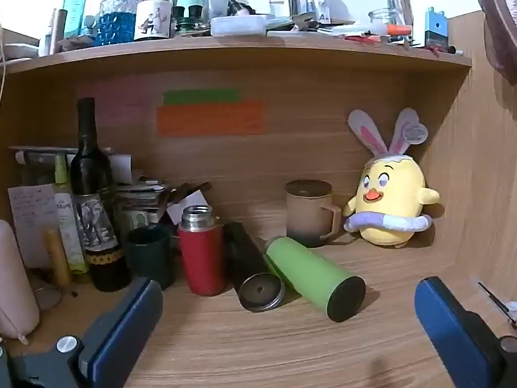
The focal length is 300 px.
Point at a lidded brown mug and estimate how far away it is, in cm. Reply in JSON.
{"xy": [309, 213], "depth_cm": 55.5}
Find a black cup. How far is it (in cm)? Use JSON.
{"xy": [251, 271], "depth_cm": 38.9}
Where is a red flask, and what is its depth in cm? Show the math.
Location: (200, 252)
Endpoints: (181, 253), (223, 247)
Size in the image = √((223 − 181)² + (253 − 247)²) = 42 px
Physical size ≈ 6.0 cm
Distance from the camera = focal length × physical size / size in the image = 300 × 6.0 / 42 = 42.9 cm
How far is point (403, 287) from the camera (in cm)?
43.6
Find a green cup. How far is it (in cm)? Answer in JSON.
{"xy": [314, 277], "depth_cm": 38.4}
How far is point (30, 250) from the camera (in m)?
0.370
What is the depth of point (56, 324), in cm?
30.1
